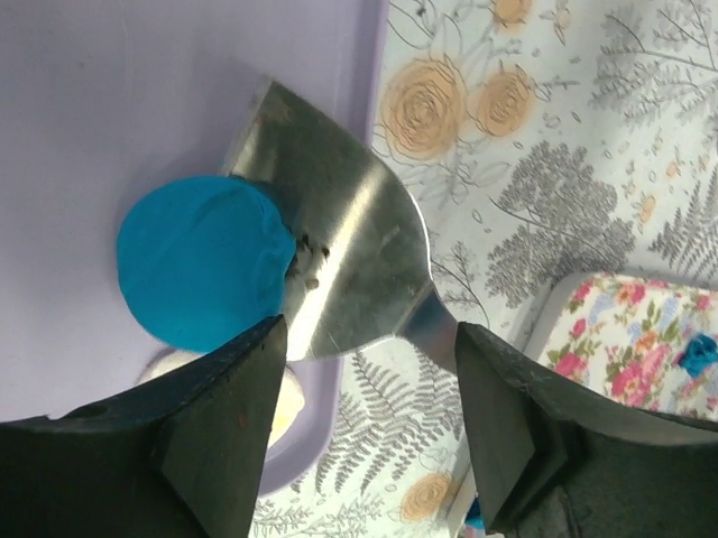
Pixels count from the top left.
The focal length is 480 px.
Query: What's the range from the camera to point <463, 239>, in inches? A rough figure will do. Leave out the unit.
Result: 9
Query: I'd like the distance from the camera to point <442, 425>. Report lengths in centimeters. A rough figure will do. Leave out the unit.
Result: 28
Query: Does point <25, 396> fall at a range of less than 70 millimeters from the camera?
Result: nope
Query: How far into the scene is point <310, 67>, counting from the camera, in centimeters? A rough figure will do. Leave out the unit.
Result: 16
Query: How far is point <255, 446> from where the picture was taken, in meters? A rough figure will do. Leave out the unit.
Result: 0.12
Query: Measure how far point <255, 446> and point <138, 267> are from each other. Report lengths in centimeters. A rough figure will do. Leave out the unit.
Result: 7
